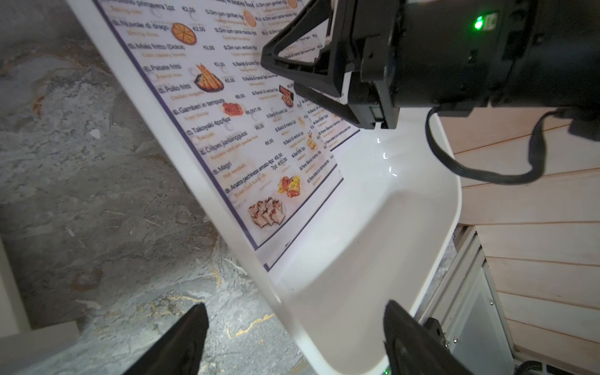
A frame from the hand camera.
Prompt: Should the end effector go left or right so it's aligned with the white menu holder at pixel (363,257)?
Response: Right, I think.

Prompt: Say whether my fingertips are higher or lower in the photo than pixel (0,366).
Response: In the photo, the fingertips appear higher than pixel (0,366).

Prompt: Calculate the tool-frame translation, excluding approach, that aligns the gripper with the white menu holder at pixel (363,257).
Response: It's 7.7 cm to the right and 8.0 cm down.

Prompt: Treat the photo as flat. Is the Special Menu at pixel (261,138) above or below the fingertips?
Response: In the photo, the Special Menu at pixel (261,138) is above the fingertips.

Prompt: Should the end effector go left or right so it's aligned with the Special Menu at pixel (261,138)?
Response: Left, I think.

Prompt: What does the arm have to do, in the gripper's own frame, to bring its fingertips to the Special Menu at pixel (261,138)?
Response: Using the gripper's own axes, the move from the fingertips to the Special Menu at pixel (261,138) is 3.0 cm to the left, 4.3 cm up and 12.5 cm forward.

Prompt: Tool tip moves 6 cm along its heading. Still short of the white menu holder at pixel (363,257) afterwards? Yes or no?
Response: yes

